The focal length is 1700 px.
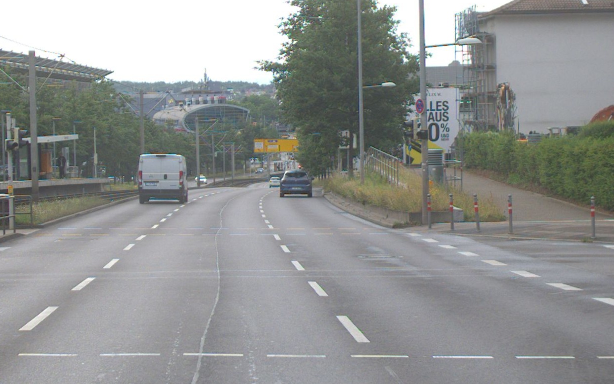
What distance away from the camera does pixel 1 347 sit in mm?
14837

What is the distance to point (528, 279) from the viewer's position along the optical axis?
25.0 meters

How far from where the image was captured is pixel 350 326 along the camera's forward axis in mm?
17113

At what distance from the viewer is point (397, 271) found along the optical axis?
26.7m

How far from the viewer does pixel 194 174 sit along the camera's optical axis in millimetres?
75189

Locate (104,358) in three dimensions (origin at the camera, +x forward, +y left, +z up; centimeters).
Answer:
(1397, 167, -137)

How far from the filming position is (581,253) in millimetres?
32487

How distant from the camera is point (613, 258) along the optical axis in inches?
1206

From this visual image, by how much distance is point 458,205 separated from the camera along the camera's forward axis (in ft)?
156

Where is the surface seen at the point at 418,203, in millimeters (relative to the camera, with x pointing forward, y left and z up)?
(48299, -3152, -332)

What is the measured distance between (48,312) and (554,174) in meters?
47.0

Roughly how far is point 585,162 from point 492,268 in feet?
97.2

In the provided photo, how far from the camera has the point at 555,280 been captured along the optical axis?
24993 millimetres

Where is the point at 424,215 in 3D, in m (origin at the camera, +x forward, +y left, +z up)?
(47.21, -3.26, -0.65)
